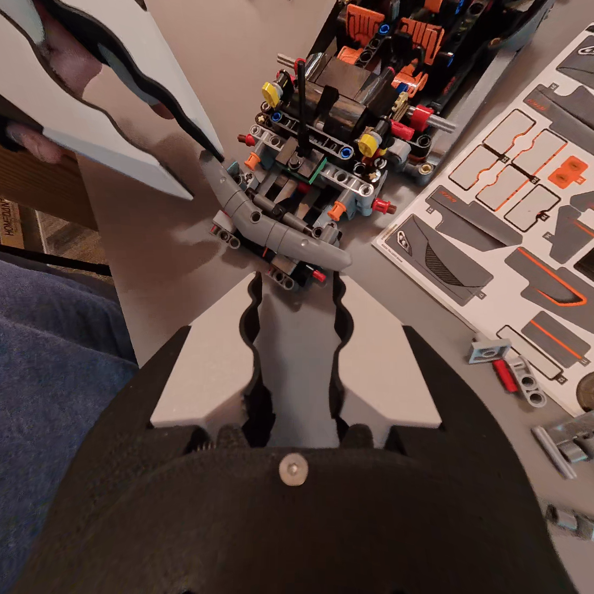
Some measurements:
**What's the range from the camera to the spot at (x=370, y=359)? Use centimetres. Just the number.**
8

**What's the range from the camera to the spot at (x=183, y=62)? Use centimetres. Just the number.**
21

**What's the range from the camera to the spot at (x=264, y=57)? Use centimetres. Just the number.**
19

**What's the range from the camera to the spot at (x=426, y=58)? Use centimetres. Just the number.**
13

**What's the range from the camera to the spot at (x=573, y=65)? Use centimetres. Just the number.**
13

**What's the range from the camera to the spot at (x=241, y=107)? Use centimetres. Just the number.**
19

